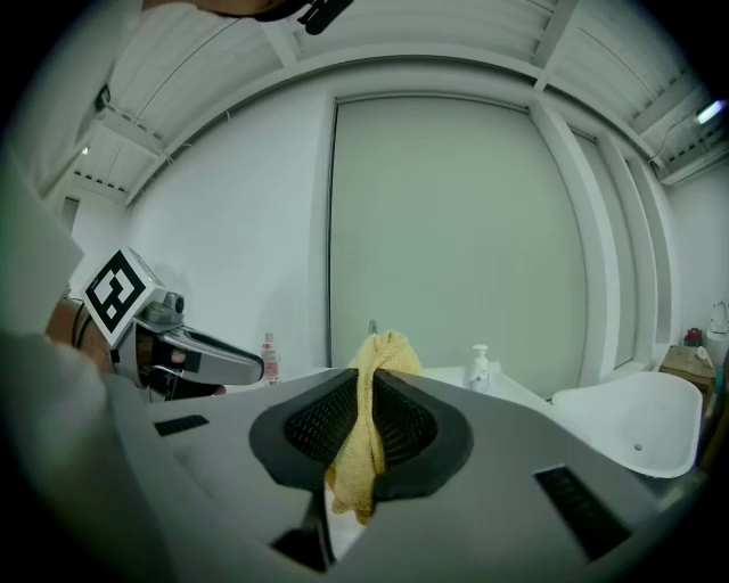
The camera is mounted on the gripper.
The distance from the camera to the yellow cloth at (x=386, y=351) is 0.102 m.
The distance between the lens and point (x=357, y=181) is 0.857 m.
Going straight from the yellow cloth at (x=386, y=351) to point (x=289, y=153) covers 1.102 m.
